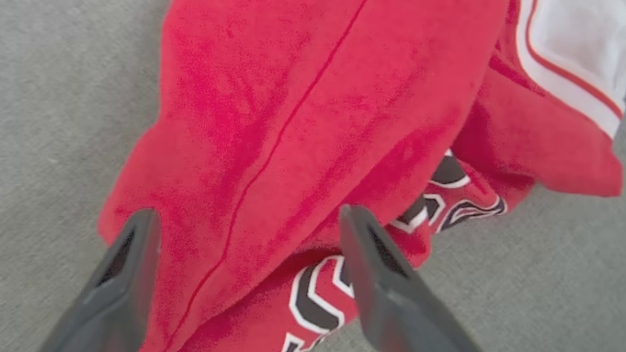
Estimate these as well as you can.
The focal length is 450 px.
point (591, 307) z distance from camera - 26.2 centimetres.
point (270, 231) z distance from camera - 15.4 centimetres.
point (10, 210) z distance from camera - 20.6 centimetres.
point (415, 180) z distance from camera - 16.8 centimetres.
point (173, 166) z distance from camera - 15.5 centimetres.
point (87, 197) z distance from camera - 21.1 centimetres.
